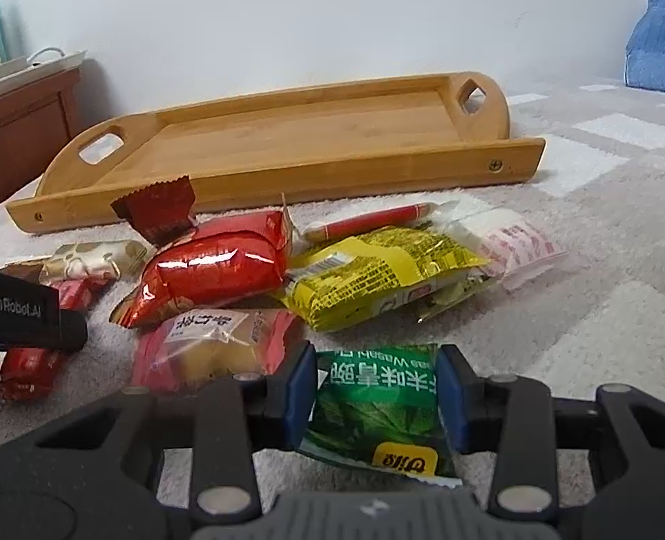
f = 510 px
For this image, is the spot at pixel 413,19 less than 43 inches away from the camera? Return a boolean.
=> true
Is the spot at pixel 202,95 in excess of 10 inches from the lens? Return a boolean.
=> true
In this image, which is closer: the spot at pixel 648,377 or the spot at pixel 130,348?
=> the spot at pixel 648,377
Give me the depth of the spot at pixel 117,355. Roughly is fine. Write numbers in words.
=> nine inches
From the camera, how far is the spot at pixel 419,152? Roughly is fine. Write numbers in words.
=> eleven inches
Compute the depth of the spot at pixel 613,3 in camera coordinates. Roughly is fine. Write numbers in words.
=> twenty-five inches
